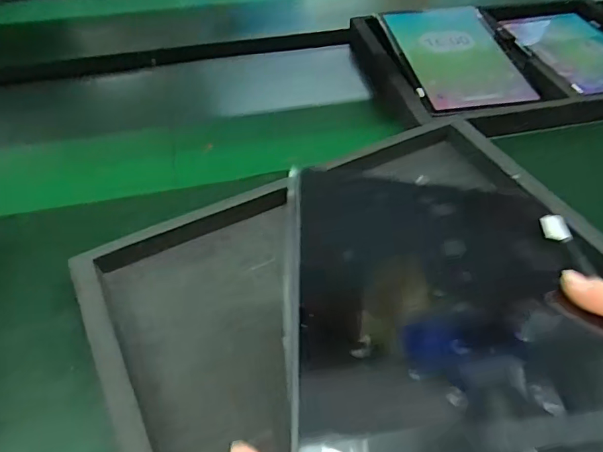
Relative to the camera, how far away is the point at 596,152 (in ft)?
3.362

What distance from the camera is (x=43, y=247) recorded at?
495 mm

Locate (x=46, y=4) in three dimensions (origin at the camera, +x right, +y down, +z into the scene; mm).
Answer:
(-571, -497, 1083)

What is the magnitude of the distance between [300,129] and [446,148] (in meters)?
0.325

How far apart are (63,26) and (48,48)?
62 millimetres

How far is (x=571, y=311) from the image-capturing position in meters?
0.236

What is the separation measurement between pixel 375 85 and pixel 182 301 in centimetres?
43.9

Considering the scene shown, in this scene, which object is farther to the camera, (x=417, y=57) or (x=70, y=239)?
(x=417, y=57)

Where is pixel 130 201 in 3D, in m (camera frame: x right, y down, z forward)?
(-0.184, -0.026, 0.511)

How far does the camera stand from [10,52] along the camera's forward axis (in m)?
1.113

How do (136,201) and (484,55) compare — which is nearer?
(136,201)

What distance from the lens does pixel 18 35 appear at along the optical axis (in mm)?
1102

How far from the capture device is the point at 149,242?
1.443ft

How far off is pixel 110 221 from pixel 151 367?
0.686 feet

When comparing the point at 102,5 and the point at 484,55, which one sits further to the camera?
the point at 102,5

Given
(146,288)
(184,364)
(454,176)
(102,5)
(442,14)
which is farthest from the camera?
(102,5)

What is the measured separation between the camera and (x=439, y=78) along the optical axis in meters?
0.645

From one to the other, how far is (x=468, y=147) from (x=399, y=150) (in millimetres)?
76

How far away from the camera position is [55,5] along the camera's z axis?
1090mm

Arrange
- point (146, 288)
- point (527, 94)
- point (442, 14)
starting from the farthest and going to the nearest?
point (442, 14)
point (527, 94)
point (146, 288)

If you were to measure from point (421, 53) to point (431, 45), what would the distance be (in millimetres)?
31

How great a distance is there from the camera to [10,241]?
486 mm

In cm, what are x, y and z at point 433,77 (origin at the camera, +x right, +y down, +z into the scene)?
(18.6, -20.9, 64.8)
